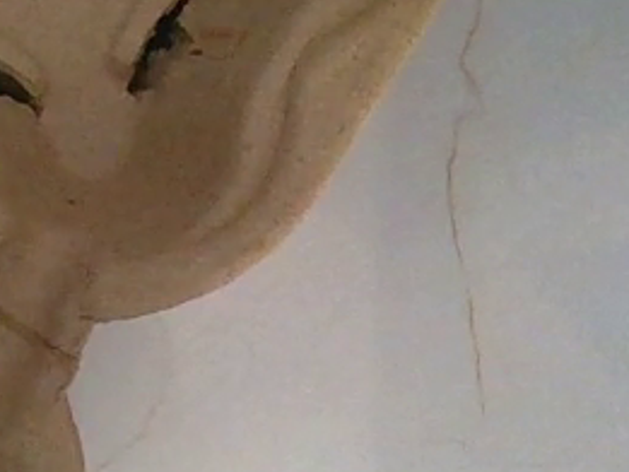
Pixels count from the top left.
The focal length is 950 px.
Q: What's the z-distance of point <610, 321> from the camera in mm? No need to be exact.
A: 258
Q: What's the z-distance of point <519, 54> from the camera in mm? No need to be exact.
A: 249
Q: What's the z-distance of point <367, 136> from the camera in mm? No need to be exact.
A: 235
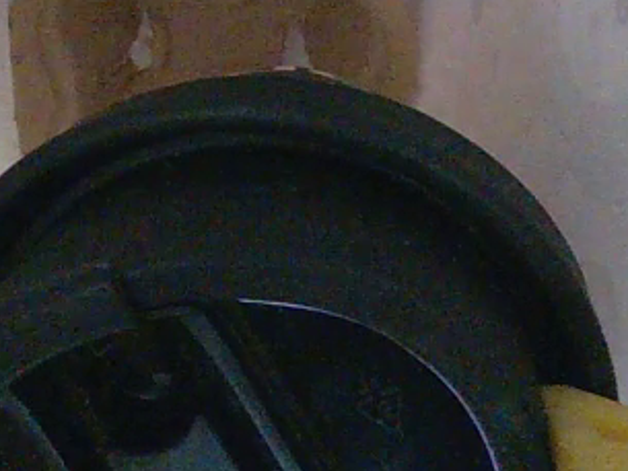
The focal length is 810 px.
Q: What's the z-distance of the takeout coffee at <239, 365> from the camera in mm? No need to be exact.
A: 79
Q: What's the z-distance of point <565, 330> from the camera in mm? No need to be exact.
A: 95
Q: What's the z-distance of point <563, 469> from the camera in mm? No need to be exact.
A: 90
